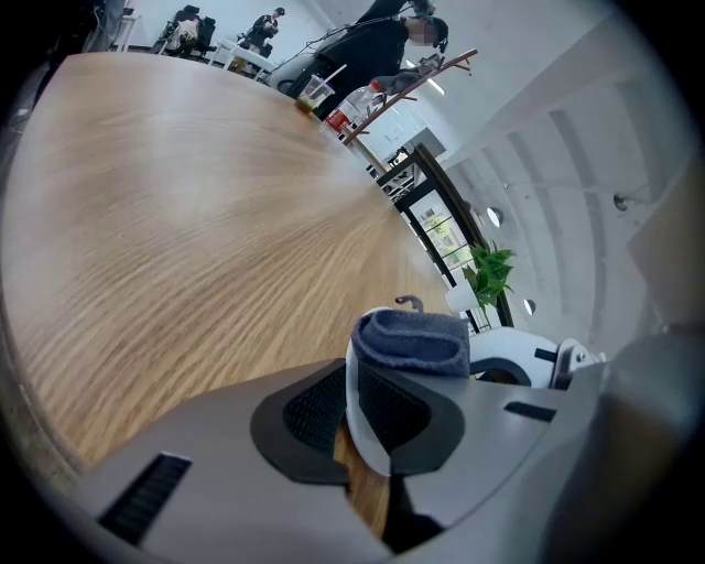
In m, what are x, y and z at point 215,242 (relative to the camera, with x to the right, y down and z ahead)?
(-0.080, -0.021, 0.083)

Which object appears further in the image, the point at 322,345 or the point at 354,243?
the point at 354,243

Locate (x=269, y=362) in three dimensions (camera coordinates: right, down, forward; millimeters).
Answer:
(-43, 46, 79)

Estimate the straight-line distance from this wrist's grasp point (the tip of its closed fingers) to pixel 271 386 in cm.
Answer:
6.3

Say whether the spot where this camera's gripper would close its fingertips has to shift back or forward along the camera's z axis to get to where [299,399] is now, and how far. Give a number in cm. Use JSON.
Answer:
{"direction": "back", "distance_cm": 5.0}

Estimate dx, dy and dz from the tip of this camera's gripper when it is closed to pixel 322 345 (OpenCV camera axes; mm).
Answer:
(-27, -7, 0)

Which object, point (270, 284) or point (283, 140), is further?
point (283, 140)

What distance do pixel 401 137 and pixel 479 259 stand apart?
496.6 centimetres

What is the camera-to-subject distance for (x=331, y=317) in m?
0.127

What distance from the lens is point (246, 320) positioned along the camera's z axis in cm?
8.1

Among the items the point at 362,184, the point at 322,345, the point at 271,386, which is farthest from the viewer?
the point at 362,184

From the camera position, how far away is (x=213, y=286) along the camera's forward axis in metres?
0.073

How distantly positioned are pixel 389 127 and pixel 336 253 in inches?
210.69

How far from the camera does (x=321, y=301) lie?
0.419ft

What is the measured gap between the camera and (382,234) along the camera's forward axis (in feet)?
1.054

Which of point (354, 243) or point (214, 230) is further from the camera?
point (354, 243)

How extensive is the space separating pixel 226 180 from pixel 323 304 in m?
0.128

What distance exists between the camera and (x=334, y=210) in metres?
0.212

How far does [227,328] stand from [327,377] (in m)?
0.059

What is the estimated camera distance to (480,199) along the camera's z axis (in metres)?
3.578

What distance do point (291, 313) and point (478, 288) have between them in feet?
1.840

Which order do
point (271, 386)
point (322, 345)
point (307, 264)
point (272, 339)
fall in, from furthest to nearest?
1. point (307, 264)
2. point (322, 345)
3. point (272, 339)
4. point (271, 386)

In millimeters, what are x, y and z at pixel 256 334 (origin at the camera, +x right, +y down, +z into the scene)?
(-51, 30, 81)

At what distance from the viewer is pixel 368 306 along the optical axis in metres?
0.171

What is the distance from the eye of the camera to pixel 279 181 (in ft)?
0.502

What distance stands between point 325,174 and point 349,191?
0.209 feet

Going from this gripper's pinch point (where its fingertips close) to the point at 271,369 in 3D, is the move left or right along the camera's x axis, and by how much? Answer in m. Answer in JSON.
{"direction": "left", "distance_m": 0.050}
